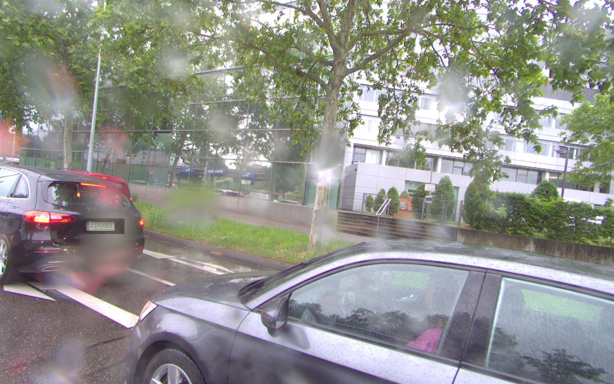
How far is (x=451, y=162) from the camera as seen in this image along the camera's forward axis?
154ft

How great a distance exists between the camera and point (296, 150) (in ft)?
105

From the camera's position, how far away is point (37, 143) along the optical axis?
39217 millimetres

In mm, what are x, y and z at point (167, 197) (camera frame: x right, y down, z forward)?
(-10973, 455, 26837)

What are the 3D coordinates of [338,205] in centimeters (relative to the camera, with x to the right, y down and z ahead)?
(177, 75, 1942)

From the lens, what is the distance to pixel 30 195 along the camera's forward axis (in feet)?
14.5

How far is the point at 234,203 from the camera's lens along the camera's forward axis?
23.4 meters

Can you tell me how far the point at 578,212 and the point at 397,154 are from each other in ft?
107

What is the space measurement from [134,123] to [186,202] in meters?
9.47

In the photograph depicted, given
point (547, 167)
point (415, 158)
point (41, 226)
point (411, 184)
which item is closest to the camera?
point (41, 226)

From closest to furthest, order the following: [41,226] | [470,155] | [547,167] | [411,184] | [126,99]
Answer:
[41,226] → [470,155] → [126,99] → [411,184] → [547,167]

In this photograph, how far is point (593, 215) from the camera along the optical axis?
46.6 ft

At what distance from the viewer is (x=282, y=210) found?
69.7 feet

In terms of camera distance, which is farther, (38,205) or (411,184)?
(411,184)

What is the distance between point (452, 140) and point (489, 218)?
346 inches

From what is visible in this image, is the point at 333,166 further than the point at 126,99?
No

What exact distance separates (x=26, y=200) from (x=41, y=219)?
436mm

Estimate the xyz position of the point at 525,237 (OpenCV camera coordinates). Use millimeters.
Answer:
(9389, 1895, 14948)

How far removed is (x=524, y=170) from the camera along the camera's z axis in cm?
4809

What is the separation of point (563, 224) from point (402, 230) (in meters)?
6.79

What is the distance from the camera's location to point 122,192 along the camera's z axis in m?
5.11

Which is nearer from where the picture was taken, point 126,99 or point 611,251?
point 611,251

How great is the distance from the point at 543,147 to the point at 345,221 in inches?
476
